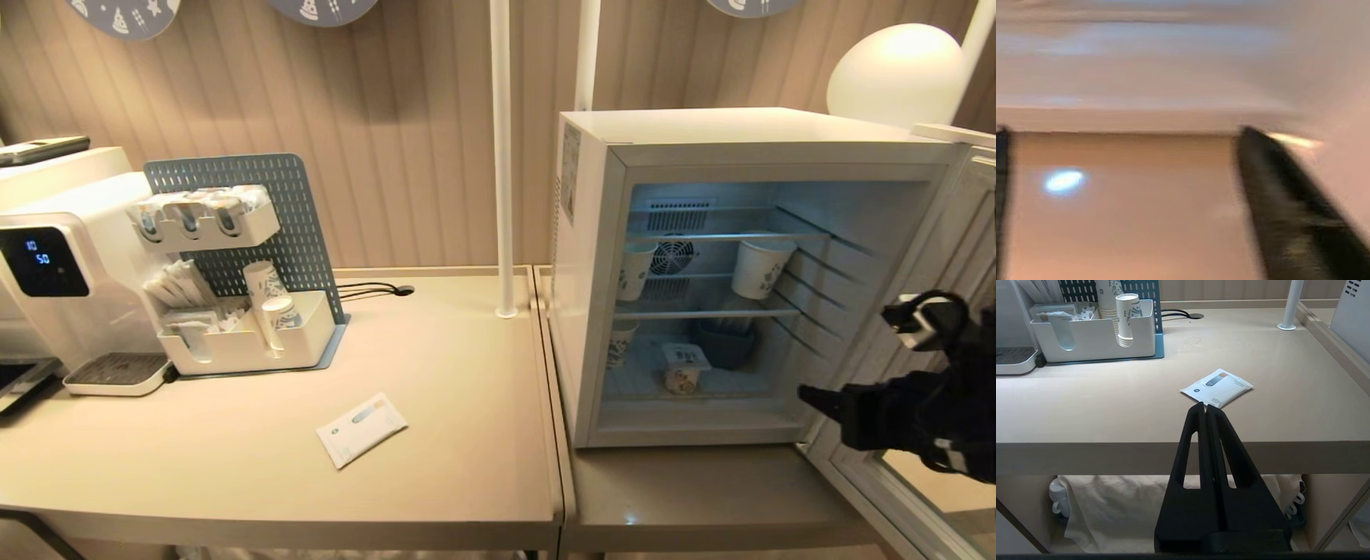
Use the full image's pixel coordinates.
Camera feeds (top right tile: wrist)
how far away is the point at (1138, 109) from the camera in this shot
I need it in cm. ~31 centimeters.
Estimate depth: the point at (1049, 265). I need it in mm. ~321 millimeters.
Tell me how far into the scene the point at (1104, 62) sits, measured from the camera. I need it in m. ~0.32 meters.
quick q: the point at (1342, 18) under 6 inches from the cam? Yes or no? No.
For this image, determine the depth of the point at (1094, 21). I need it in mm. ~323 millimeters.
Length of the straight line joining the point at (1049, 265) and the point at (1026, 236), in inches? ~1 inch.
